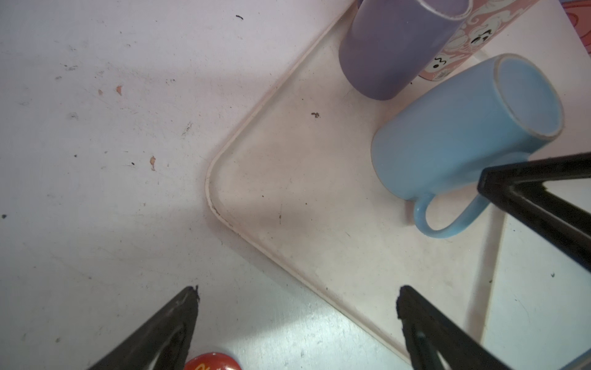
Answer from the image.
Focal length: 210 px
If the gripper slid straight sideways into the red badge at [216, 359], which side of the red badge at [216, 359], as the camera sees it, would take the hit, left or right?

Right.

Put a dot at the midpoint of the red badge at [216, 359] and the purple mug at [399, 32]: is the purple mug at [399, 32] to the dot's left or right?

Right.

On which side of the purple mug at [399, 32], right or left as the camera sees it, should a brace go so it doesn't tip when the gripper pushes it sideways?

Right.

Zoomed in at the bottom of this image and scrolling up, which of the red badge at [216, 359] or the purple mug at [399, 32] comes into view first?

The red badge.

